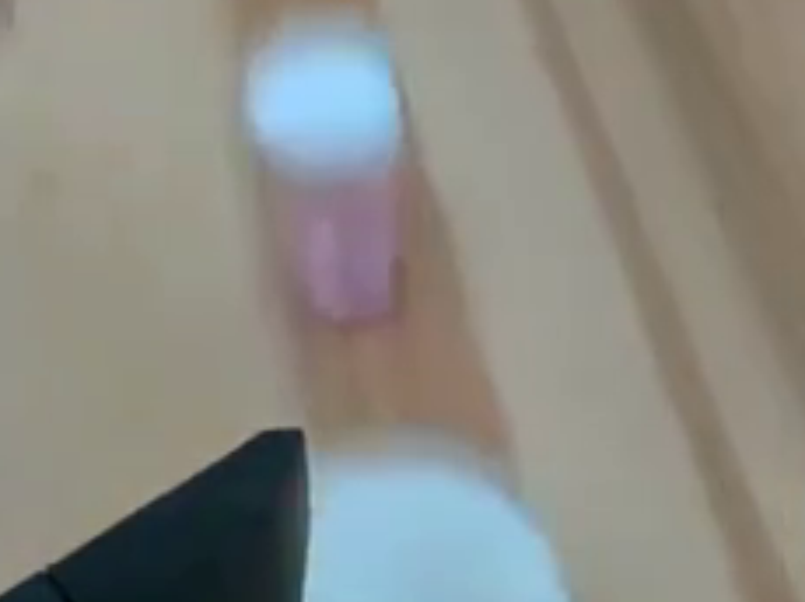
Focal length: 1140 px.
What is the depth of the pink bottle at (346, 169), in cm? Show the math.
Real size ~ 2.1 cm
Endpoints: (271, 169), (397, 169)
Size in pixels = 397 - 271 = 126 px
Depth = focal length * real size / size in pixels = 1140 * 2.1 / 126 = 19.0 cm
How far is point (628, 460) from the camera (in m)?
0.229
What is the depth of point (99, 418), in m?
0.231
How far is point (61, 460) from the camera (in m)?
0.226
